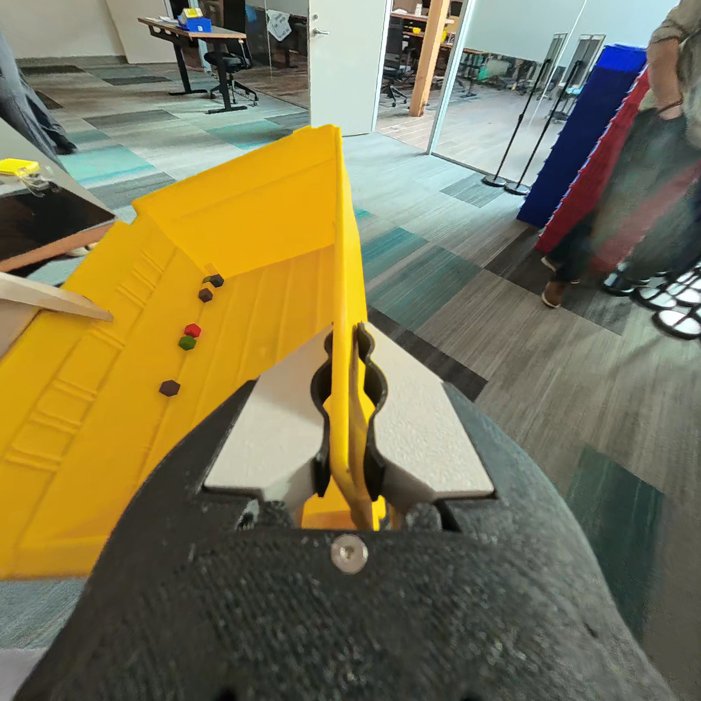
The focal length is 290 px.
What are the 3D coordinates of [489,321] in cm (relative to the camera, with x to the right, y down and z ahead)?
(83.3, -17.7, 176.9)

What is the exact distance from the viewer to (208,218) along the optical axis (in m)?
0.295

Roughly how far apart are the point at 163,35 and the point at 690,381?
20.266 feet

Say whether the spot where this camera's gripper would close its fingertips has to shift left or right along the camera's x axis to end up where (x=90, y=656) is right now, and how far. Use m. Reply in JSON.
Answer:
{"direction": "left", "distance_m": 0.036}

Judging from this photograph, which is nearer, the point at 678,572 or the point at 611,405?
the point at 678,572

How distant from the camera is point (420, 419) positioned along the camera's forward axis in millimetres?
81

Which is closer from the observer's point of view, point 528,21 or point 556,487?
point 556,487

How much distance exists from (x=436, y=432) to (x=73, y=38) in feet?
27.013

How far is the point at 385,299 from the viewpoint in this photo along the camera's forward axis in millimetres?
1810

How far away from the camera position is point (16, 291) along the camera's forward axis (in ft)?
0.588

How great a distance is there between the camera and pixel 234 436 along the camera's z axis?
75 millimetres

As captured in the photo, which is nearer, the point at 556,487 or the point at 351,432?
the point at 351,432

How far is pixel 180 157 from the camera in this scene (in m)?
2.913

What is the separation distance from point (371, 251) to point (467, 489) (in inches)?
87.15

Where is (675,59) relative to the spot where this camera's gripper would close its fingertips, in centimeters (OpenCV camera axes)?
(128.4, -113.4, 100.9)

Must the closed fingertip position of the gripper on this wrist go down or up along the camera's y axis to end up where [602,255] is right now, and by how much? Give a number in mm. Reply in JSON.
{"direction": "up", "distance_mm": 661}

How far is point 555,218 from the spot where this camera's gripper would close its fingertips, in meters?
2.715

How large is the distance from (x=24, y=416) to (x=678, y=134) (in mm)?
2239

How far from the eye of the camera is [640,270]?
2171mm

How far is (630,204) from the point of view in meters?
1.579

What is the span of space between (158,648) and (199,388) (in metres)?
0.237

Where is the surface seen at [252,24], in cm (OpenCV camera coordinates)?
(-143.2, -478.5, 431.3)

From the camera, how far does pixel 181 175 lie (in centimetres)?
266.4

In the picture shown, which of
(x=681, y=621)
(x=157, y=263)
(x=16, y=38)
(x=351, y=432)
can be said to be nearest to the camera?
(x=351, y=432)

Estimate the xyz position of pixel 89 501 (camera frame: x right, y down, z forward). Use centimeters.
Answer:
(-16.7, 9.6, 18.8)

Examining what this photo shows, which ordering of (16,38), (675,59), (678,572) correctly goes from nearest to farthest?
(678,572)
(675,59)
(16,38)

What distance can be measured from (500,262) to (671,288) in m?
1.223
